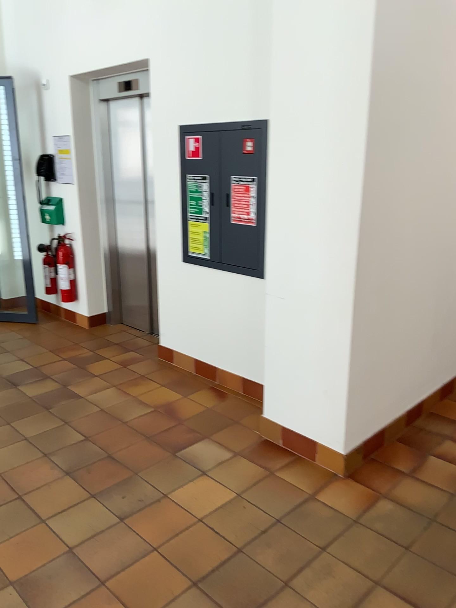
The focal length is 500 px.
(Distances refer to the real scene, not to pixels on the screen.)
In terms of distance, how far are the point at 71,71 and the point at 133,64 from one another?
84 cm

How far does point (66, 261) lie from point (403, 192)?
11.1 ft

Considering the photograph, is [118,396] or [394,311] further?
[118,396]

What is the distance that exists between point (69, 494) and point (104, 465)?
0.27 meters

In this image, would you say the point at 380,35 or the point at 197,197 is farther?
the point at 197,197

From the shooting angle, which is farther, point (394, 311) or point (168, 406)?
point (168, 406)

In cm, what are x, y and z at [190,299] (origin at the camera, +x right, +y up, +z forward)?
(-28, -1, 383)

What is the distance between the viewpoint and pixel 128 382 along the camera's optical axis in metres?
3.74

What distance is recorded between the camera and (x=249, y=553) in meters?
2.11

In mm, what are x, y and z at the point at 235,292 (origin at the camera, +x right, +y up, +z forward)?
(55, 36, 3471)

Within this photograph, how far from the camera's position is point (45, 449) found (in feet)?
9.34

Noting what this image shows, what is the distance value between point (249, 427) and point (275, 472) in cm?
47

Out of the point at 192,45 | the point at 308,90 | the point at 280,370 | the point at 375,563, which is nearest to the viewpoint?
the point at 375,563

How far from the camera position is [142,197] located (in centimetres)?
455

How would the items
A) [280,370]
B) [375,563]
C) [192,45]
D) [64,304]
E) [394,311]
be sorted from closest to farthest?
[375,563]
[394,311]
[280,370]
[192,45]
[64,304]

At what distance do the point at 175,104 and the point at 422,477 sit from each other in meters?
2.81

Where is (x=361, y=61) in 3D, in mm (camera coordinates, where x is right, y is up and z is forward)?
(570, 1003, 2150)

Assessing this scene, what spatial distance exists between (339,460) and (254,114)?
205 cm

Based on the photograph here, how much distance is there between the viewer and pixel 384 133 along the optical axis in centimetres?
227

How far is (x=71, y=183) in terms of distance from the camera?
4.66 metres

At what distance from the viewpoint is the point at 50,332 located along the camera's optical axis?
481 centimetres

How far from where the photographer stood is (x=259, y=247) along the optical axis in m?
3.23

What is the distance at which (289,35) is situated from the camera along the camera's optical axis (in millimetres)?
2385
